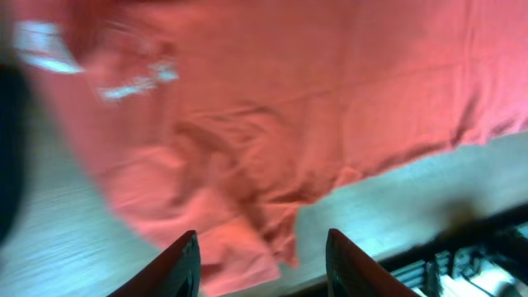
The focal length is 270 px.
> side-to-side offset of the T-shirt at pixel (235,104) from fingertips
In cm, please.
2.9 cm left
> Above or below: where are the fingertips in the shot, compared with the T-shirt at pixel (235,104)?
below
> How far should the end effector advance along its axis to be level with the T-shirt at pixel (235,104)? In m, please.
0.191 m
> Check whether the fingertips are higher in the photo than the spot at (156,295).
yes
